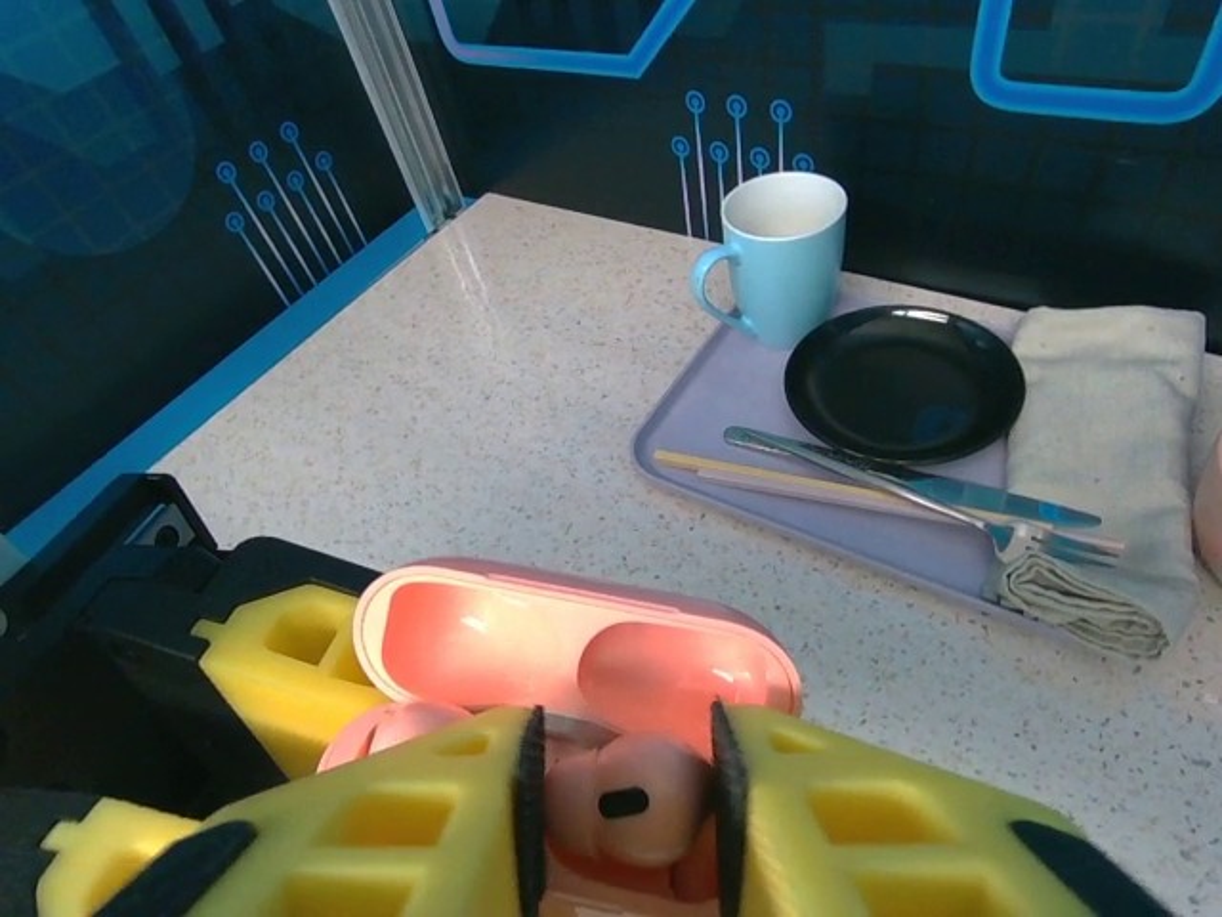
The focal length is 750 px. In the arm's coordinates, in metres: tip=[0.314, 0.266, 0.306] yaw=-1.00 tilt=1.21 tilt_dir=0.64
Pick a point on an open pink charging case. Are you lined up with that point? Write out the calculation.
Open pink charging case: at (573, 640)
Spot straight below the gripper: (624, 744)
Error right in the image: about -0.006 m
Error up in the image: about 0.012 m
Image right, in the arm's axes = (cos(yaw), sin(yaw)) = (cos(-1.00), sin(-1.00)) = (0.540, -0.841)
Image up, in the arm's axes = (-sin(yaw), cos(yaw)) = (0.841, 0.540)
Move = error right * image right + error up * image up = -0.006 * (0.540, -0.841) + 0.012 * (0.841, 0.540) = (0.007, 0.012) m
Goal = tip + move = (0.314, 0.266) + (0.007, 0.012) = (0.321, 0.278) m
Distance to move = sqrt(0.007^2 + 0.012^2) = 0.014 m
Lined up (within 0.02 m)? 0.014 < 0.02, so yes
